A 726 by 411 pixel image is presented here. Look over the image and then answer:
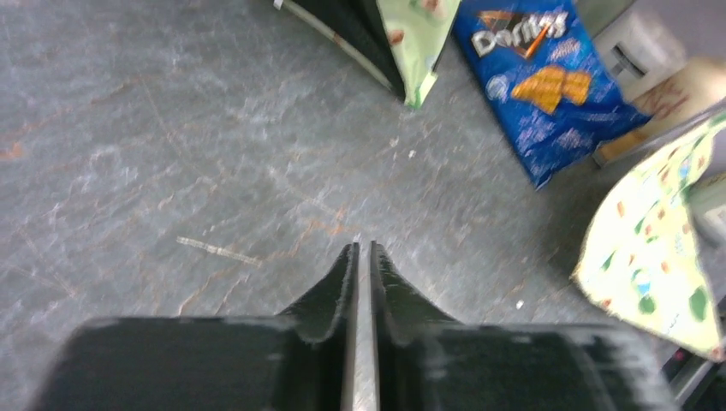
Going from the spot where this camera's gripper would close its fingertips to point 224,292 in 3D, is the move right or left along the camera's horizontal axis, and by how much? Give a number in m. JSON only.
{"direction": "left", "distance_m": 0.113}

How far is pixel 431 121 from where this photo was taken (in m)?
0.461

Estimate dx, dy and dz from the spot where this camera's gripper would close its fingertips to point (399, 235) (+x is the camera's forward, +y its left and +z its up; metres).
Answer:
(0.227, -0.033, -0.011)

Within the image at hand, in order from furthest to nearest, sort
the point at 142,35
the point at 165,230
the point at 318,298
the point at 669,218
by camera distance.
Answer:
the point at 669,218 > the point at 142,35 > the point at 165,230 > the point at 318,298

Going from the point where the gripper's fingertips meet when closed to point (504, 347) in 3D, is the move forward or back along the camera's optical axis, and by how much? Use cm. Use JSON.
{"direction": "back", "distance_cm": 11.7}

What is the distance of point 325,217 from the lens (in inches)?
13.92

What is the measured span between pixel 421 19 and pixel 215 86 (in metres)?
0.209

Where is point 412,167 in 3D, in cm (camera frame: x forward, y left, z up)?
(41.9, -4.9, 4.4)

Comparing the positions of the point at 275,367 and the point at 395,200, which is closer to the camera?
the point at 275,367

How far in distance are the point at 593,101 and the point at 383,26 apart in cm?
30.4

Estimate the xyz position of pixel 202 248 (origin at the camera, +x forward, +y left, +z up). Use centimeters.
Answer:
(30.1, 13.6, -3.5)

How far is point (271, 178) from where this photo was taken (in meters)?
0.348

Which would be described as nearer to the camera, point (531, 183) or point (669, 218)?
point (531, 183)

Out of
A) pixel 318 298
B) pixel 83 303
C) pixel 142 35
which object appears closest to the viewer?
pixel 318 298

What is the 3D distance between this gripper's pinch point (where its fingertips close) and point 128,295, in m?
0.216

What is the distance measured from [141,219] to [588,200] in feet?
1.772

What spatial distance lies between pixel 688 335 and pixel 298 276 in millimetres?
503

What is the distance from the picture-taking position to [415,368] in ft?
0.117

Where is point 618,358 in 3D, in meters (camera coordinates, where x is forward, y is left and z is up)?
(0.032, -0.022, -0.013)

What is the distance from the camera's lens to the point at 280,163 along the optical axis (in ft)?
1.174

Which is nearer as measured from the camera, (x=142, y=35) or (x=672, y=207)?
(x=142, y=35)

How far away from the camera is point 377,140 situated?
41.5 cm

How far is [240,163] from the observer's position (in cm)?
34.1

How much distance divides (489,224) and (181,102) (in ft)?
1.138

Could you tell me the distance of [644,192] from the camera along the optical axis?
402 mm

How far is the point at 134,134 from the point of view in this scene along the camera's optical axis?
0.316m

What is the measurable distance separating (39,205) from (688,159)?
750 mm
